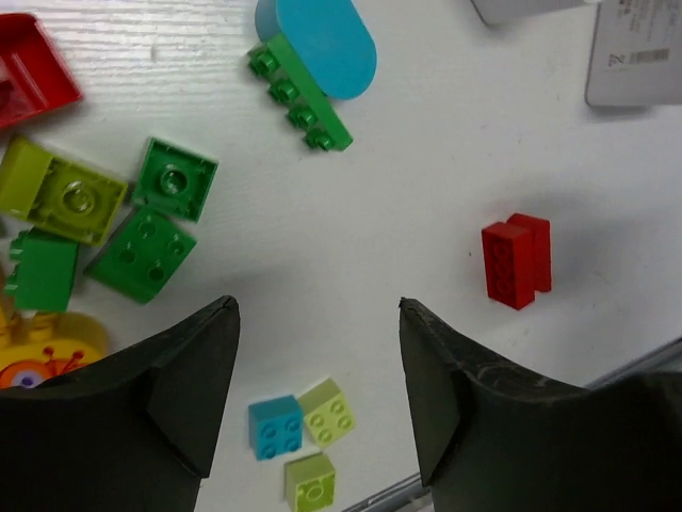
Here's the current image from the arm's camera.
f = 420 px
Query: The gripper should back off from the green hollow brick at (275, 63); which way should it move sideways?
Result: right
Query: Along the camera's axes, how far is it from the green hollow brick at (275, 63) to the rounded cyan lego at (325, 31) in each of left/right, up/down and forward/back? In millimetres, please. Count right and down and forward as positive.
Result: (23, -17, 3)
